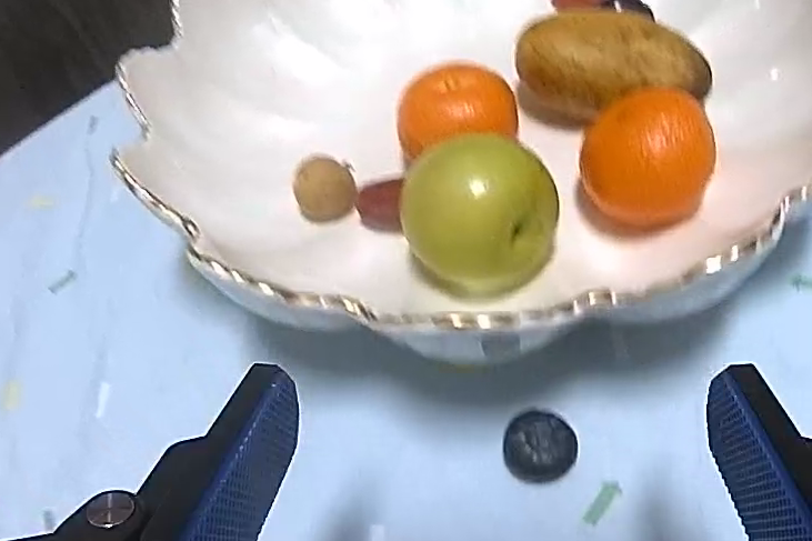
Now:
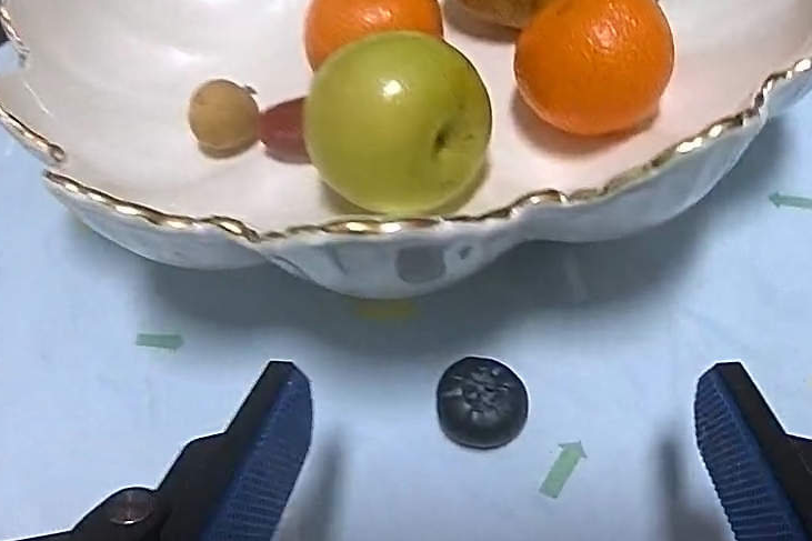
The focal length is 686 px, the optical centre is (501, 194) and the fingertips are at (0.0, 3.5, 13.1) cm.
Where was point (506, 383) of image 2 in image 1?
[560, 431]
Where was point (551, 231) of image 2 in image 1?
[604, 318]
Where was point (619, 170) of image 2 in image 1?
[661, 274]
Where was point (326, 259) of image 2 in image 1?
[431, 341]
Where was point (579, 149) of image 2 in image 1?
[630, 236]
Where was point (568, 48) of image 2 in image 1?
[624, 153]
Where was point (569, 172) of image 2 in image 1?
[621, 259]
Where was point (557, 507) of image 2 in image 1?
[595, 532]
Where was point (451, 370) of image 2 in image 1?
[517, 419]
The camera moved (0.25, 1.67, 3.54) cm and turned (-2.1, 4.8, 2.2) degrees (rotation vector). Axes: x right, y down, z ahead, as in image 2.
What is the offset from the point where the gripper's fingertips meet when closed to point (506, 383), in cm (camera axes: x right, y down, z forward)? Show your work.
Match in image 1: (560, 431)
Lens distortion: too large to triangulate
Estimated depth ≈ 15.2 cm
Right of the camera = (x - centre x) * depth / focal length = (506 - 501) * 15.2 / 686 = 0.1 cm
Down from the camera = (y - centre y) * depth / focal length = (383 - 194) * 15.2 / 686 = 4.2 cm
From the fingertips = (right, down, depth) - fingertips = (0.1, 4.2, 15.2) - (0.0, 3.5, 13.1) = (0.1, 0.7, 2.1) cm
Would closing now pinch that exact spot? no
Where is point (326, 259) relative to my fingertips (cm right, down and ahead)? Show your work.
Match in image 1: (431, 341)
Lens distortion: small
Corrected for the turn = (431, 341) rotated by (2.1, -4.8, -2.2) degrees = (378, 320)
Shift in y = 320 - 259 = 61 px
Pixels from centre = 320 - 194 = 126 px
Depth = (focal length * move down - pixels from centre * move ahead) / shift = (686 * 1.67 - 126 * 3.54) / 61 = (1145.62 - 446.04) / 61 = 699.58 / 61 = 11.5 cm
Right of the camera = (x - centre x) * depth / focal length = (326 - 501) * 11.5 / 686 = -2.9 cm
Down from the camera = (y - centre y) * depth / focal length = (259 - 194) * 11.5 / 686 = 1.1 cm
From the fingertips = (right, down, depth) - fingertips = (-2.9, 1.1, 11.5) - (0.0, 3.5, 13.1) = (-2.9, -2.4, -1.6) cm
Would closing now pinch that exact spot? no
